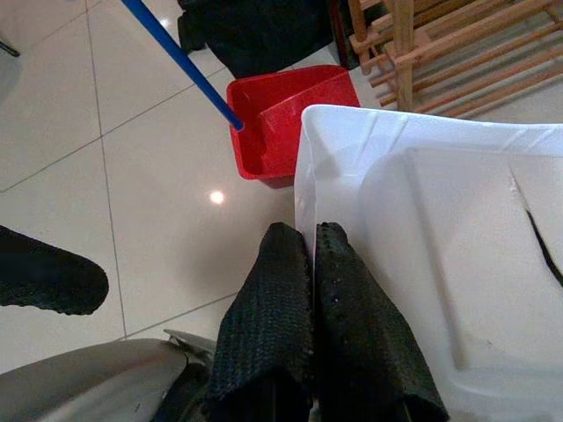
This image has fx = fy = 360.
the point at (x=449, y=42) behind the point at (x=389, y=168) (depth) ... 295 millimetres
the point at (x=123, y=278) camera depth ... 830 millimetres
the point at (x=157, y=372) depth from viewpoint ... 304 millimetres
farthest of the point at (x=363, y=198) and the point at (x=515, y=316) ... The point at (x=363, y=198)
